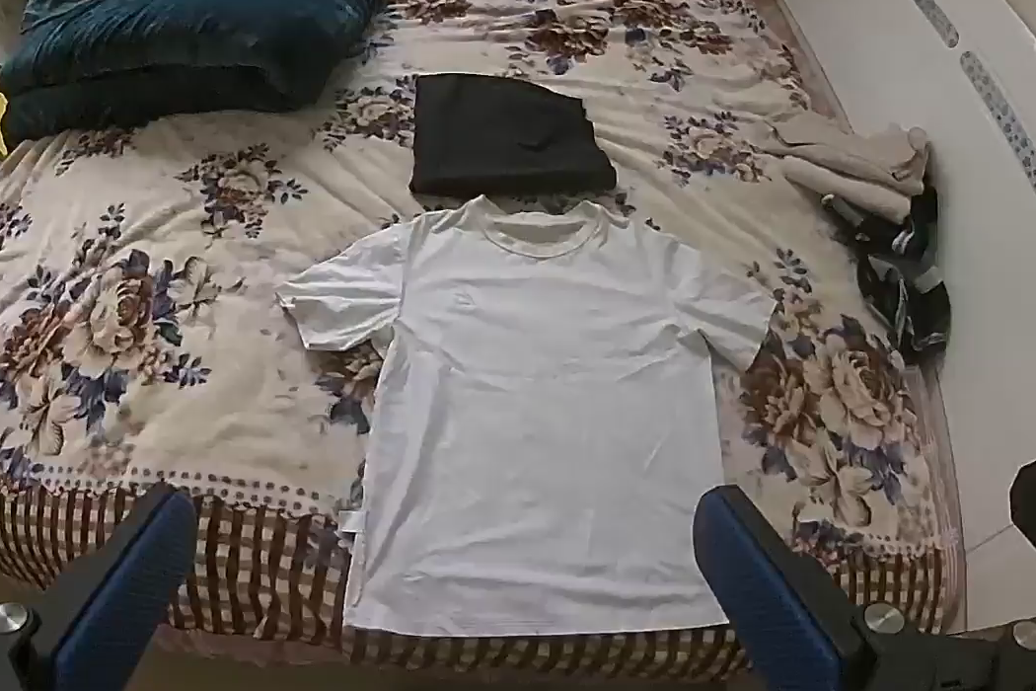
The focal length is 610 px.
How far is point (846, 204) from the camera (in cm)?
85.4
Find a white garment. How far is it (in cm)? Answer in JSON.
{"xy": [544, 453], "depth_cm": 72.2}
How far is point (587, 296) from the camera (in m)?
0.84
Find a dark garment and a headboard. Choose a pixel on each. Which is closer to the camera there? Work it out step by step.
Dark garment: at (483, 132), depth ~ 94.9 cm
Headboard: at (932, 38), depth ~ 77.8 cm
Depths: 77.8 < 94.9
Closer to the camera: headboard
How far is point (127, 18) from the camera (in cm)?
91.9
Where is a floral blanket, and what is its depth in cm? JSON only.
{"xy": [105, 338], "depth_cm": 81.1}
